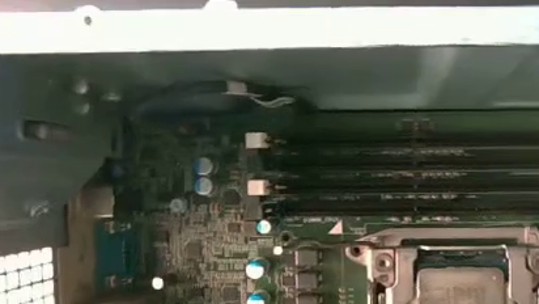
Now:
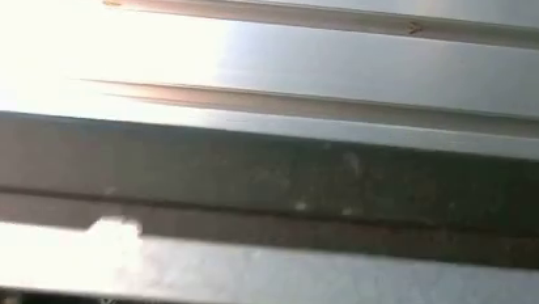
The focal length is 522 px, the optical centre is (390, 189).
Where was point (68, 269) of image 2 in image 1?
[192, 36]
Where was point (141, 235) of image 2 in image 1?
[240, 7]
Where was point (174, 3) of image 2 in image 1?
out of view
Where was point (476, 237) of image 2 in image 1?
out of view
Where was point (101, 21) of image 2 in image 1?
out of view
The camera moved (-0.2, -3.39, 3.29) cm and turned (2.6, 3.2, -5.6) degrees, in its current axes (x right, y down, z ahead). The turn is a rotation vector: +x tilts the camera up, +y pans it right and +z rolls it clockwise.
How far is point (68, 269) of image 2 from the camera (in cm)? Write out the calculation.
Match in image 1: (192, 36)
Lens distortion: small
With the camera's turn undone = (192, 36) rotated by (-2.6, -3.2, 5.6) degrees = (176, 38)
Disparity in y = 38 − 269 = -231 px
Pixels from centre = 38 − 189 = -151 px
Depth = (focal length × move down − pixels from centre × move ahead) / disparity = (522 × (-3.39) − (-151) × 3.29) / (-231) = (-1769.58 − (-496.79)) / (-231) = -1272.79 / (-231) = 5.5 cm
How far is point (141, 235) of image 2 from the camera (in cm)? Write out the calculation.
Match in image 1: (240, 7)
Lens distortion: small
With the camera's turn undone = (240, 7) rotated by (-2.6, -3.2, 5.6) degrees = (228, 15)
Disparity in y = 15 − 235 = -220 px
Pixels from centre = 15 − 189 = -174 px
Depth = (focal length × move down − pixels from centre × move ahead) / disparity = (522 × (-3.39) − (-174) × 3.29) / (-220) = (-1769.58 − (-572.46)) / (-220) = -1197.12 / (-220) = 5.4 cm
